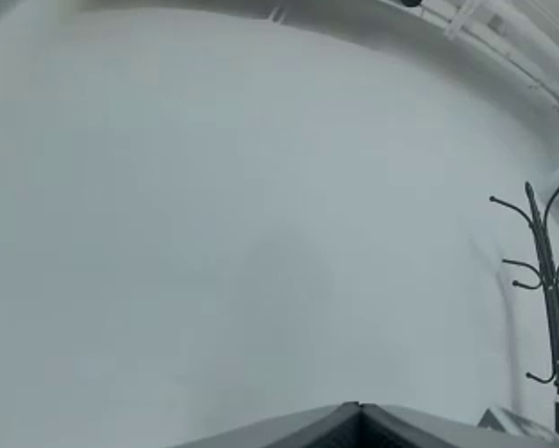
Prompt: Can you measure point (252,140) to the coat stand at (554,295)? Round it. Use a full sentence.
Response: The segment joining point (252,140) and the coat stand at (554,295) has a length of 116 centimetres.

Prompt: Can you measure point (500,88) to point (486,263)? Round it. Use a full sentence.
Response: The segment joining point (500,88) and point (486,263) has a length of 165 centimetres.

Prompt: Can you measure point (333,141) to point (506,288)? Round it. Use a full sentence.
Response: The segment joining point (333,141) and point (506,288) has a length of 93 centimetres.

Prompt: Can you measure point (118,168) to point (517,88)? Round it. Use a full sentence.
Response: The segment joining point (118,168) and point (517,88) has a length of 263 centimetres.

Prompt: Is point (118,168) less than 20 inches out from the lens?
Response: No.

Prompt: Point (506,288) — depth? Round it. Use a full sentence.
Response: In this image, the depth of point (506,288) is roughly 83 centimetres.

